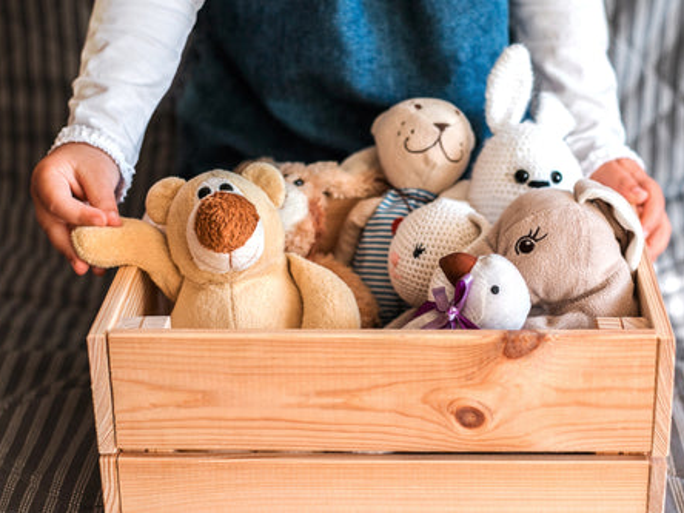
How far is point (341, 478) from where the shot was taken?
72 cm

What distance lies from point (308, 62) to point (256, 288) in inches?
12.7

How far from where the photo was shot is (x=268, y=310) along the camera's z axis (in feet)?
2.49

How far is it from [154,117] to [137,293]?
2.06 ft

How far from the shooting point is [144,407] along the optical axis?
2.30 feet

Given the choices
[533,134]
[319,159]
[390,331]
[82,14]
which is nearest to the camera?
[390,331]

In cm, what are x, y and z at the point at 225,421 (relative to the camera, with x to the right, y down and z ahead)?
(-8, 11, 70)

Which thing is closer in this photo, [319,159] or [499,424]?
[499,424]

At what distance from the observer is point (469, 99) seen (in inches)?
39.6

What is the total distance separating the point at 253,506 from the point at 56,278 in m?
0.61

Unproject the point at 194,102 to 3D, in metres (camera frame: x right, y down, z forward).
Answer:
(-0.15, -0.16, 1.12)

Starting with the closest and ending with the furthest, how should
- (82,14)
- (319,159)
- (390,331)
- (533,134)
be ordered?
(390,331) → (533,134) → (319,159) → (82,14)

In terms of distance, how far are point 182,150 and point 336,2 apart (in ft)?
0.94

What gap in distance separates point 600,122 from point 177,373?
54cm

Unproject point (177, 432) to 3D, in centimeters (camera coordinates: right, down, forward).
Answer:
(-11, 12, 71)

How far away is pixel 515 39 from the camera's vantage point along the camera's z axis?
1.12 metres

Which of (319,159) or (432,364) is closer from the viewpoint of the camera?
(432,364)

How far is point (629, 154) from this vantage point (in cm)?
100

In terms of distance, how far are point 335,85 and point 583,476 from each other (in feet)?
1.52

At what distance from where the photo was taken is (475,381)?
668mm

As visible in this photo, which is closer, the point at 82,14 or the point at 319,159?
the point at 319,159

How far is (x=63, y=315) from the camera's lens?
46.7 inches

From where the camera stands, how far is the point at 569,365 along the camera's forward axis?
659 millimetres
